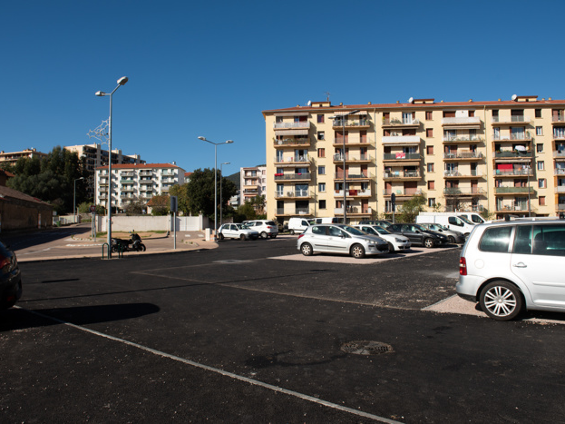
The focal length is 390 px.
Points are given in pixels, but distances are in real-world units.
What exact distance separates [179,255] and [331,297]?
13.7 meters

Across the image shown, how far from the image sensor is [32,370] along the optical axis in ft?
13.6

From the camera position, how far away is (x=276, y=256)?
58.9ft

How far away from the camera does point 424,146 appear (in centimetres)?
5898

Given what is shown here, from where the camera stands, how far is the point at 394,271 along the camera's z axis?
12098mm

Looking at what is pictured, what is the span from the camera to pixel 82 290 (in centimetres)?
920

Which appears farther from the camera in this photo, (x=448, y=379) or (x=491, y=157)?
(x=491, y=157)

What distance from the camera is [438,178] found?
58.4 metres

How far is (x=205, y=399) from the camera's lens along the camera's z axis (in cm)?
343

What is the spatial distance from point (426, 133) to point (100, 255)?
52.5 metres

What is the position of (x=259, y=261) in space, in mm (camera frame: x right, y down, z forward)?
(-922, 2018, 15584)

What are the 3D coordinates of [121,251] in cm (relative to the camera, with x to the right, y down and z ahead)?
(-793, 192, 1892)

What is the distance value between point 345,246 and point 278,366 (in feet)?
42.1

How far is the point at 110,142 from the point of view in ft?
63.4

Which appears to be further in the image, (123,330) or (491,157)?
(491,157)

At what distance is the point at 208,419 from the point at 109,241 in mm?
17383

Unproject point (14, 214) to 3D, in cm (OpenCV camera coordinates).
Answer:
(-3194, 32, 4562)

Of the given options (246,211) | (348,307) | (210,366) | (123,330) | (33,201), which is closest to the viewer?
(210,366)

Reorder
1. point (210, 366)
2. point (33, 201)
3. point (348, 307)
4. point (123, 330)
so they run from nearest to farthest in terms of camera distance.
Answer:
point (210, 366) → point (123, 330) → point (348, 307) → point (33, 201)

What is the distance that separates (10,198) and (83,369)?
49.2 metres

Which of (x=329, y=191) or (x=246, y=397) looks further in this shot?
(x=329, y=191)

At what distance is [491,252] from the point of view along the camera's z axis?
248 inches

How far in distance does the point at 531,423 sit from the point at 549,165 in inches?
2643
